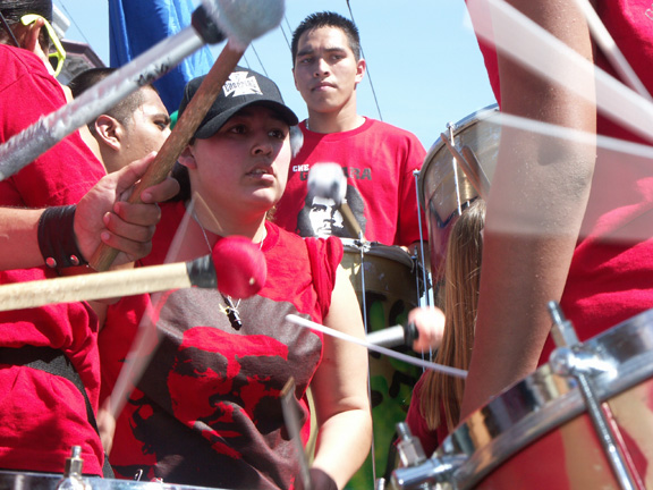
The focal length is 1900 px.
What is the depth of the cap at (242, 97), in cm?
292.5
